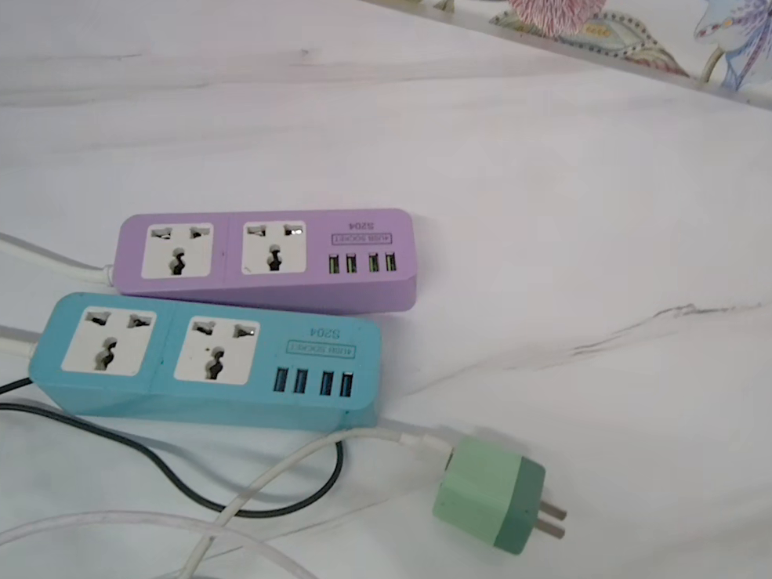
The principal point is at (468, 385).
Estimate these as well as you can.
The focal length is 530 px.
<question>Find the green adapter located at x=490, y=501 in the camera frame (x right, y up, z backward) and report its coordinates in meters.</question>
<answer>(0.014, -0.059, -0.246)</answer>
